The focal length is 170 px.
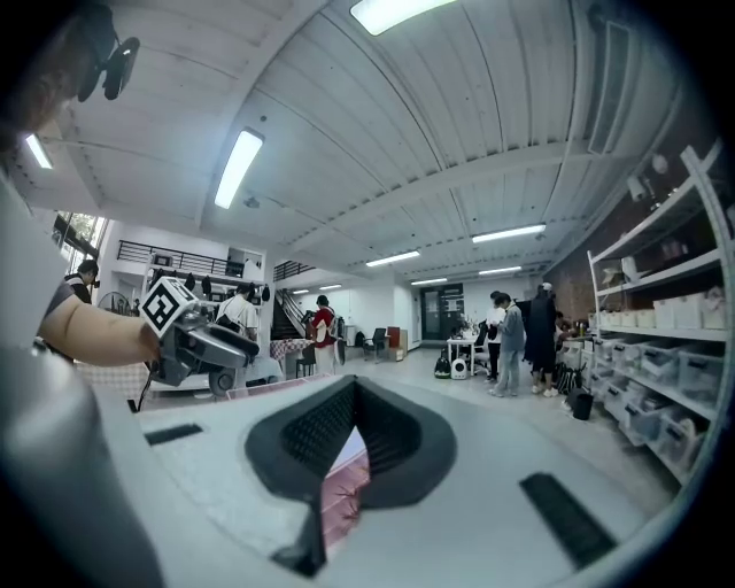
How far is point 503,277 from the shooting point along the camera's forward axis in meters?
4.752

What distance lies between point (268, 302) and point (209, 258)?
604.7 cm

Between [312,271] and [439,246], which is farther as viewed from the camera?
[312,271]

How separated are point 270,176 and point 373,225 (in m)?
1.835

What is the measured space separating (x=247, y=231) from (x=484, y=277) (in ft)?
21.764

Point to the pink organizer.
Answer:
[342,500]

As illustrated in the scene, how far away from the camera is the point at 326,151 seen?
4.778ft

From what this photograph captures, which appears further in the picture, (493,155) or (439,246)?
(439,246)

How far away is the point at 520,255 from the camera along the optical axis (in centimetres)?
374.8

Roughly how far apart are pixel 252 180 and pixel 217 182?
0.470 m

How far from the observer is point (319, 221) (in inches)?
111.17

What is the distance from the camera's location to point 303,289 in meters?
5.886

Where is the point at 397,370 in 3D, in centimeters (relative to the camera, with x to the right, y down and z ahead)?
(87.4, 181.2, 386.1)

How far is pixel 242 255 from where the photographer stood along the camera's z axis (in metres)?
8.172

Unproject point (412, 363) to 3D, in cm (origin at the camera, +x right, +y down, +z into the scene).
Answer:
(139.8, 187.8, 438.6)

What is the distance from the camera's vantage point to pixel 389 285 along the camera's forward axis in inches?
196.81

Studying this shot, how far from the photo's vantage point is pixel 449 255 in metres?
4.163

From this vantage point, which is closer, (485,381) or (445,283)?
(485,381)
